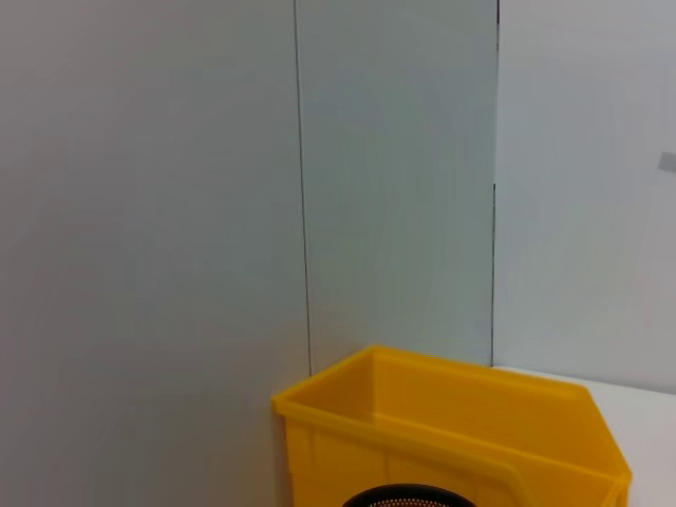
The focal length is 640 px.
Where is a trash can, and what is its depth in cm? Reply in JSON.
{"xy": [454, 424], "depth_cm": 52.6}
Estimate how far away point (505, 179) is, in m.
0.795
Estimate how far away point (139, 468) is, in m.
0.367
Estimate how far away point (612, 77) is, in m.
0.708
